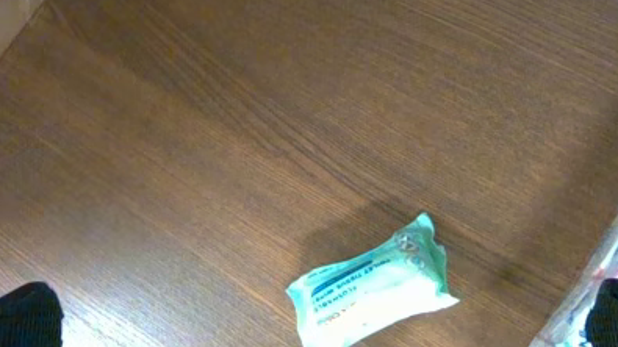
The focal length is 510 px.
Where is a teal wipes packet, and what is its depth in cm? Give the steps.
Location: (363, 293)
Edge pixels: (299, 334), (445, 259)
Span in pixels = sqrt((445 - 299)^2 + (334 - 259)^2) = 164 px
True span ≈ 11.3 cm
Distance = focal length * true span / span in pixels = 510 * 11.3 / 164 = 35.1 cm
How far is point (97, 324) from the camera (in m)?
0.414
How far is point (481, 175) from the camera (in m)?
0.392
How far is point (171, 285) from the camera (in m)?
0.412
